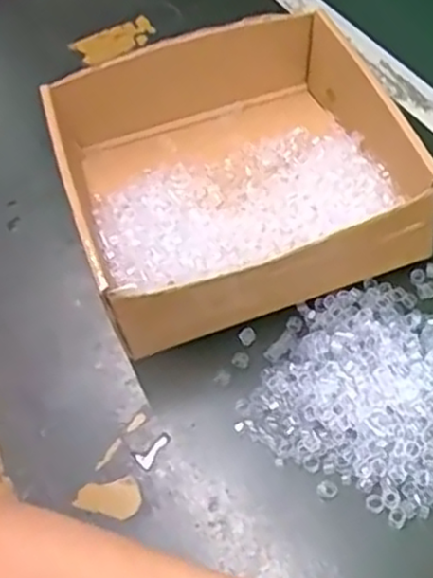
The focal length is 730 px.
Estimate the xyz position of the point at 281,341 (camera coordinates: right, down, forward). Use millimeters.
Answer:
(39, 31, 427)

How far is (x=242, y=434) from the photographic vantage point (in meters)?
0.398

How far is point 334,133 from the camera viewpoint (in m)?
0.515

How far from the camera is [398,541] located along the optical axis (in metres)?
0.355

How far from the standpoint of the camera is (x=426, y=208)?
1.344 ft

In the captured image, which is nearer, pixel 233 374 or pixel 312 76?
pixel 233 374

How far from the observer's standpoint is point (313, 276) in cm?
41.9

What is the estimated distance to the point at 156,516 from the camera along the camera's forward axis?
381 millimetres

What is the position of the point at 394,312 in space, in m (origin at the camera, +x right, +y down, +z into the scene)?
(0.106, 0.014, 0.423)

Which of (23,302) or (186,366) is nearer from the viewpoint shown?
(186,366)

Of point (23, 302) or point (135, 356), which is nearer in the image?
point (135, 356)

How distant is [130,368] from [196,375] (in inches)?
1.57

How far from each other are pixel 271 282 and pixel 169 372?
83mm

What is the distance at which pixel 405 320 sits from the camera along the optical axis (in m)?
0.419

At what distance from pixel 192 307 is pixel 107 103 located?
0.647 feet

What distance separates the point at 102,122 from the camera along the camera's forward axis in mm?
538

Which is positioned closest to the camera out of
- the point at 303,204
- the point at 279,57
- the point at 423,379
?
the point at 423,379

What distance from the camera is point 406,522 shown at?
35.9 centimetres

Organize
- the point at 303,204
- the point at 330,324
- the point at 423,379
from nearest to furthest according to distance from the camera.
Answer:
1. the point at 423,379
2. the point at 330,324
3. the point at 303,204

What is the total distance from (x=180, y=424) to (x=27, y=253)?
0.180 m

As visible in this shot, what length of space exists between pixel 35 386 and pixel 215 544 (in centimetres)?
14.9

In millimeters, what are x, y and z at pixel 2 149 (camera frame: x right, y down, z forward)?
(-161, -106, 568)

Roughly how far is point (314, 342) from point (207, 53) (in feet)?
0.768
